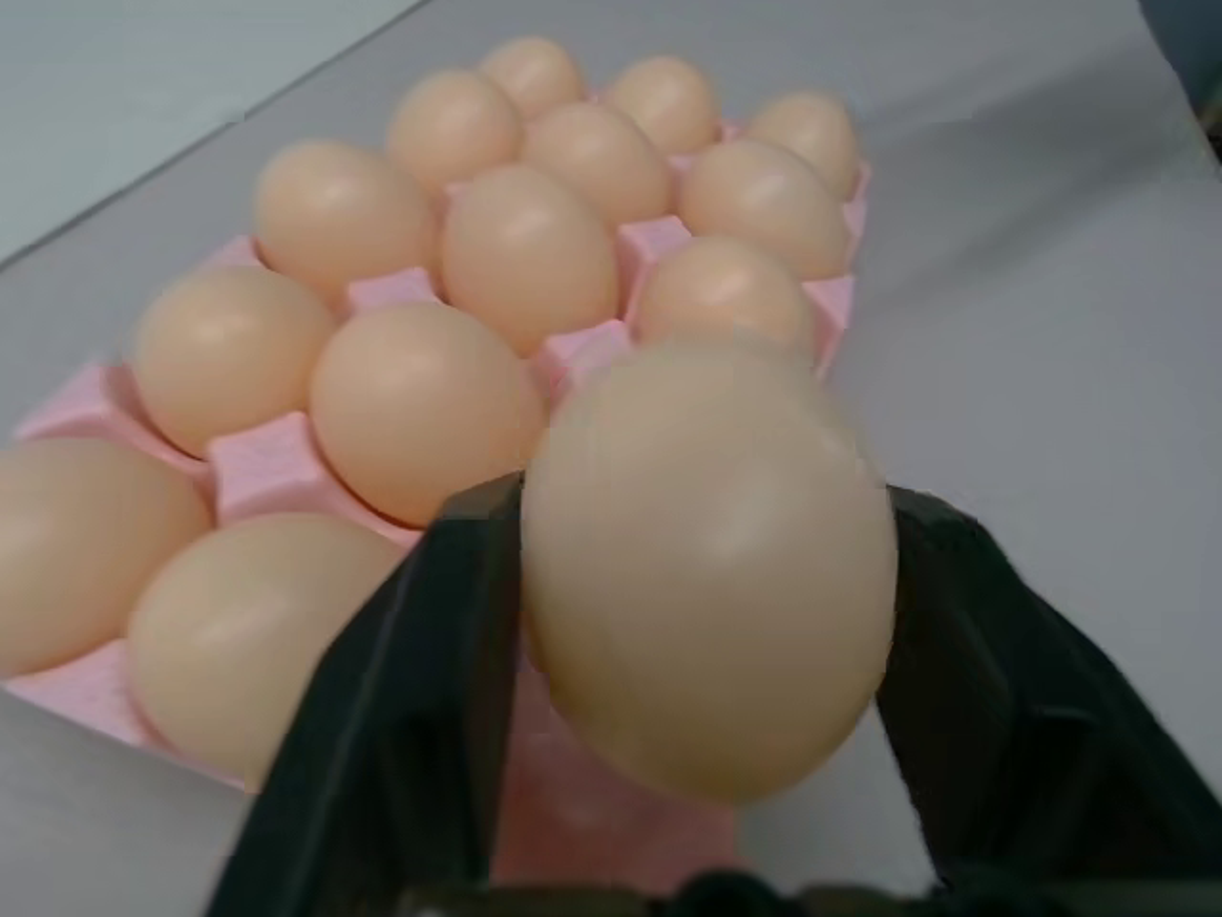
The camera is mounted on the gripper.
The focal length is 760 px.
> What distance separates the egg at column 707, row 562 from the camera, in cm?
7.1 cm, roughly.
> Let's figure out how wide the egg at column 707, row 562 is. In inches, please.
That'd be about 1.5 in.
